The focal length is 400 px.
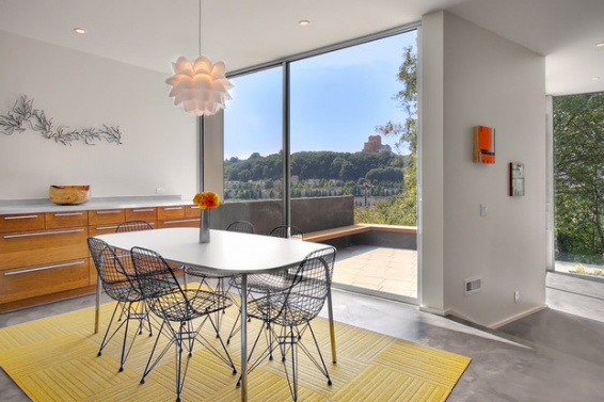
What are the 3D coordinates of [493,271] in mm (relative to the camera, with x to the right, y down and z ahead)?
(2047, 753, 4279)

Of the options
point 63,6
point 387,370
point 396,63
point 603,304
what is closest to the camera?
point 387,370

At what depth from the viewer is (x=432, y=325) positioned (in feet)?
11.1

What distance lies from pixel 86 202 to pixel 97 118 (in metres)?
1.07

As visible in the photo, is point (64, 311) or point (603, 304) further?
point (603, 304)

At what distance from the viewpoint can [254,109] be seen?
5.46m

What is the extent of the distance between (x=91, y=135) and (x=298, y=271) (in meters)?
3.90

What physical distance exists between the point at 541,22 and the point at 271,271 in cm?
374

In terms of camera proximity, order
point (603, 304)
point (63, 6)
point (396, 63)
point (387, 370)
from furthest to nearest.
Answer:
1. point (603, 304)
2. point (396, 63)
3. point (63, 6)
4. point (387, 370)

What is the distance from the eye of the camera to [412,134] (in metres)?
4.03

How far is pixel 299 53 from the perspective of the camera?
15.9 ft

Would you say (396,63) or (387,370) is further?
(396,63)

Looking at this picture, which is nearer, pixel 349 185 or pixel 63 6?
pixel 63 6

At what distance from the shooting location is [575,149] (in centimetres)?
662

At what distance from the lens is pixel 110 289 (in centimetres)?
277

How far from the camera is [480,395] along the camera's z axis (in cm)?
233

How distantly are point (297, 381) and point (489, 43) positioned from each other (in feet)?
12.5

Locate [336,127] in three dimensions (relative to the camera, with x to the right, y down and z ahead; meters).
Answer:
(0.40, -0.85, 4.60)

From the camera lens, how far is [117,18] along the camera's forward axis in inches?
147

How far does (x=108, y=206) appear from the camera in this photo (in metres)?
4.46

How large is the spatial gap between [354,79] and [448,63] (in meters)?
1.08

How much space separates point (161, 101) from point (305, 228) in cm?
276

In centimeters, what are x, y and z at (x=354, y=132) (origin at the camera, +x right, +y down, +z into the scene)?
(59, -76, 445)
